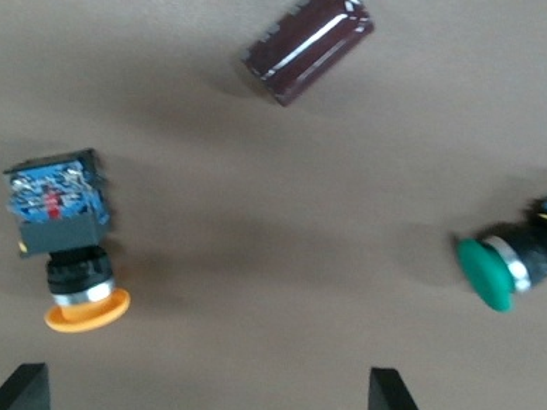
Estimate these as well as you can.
| foreground pick, point (72, 179) vs point (526, 134) | point (72, 179) |
| depth reading for the green-capped button at (542, 252) (cm) | 25.9 |
| point (63, 236) depth estimate (cm) | 23.3 |
| camera range to point (61, 35) (cm) | 23.3 |
| nearest pick (point (301, 28), point (452, 305)) | point (301, 28) |
| point (544, 145) depth (from camera) (cm) | 26.8 |
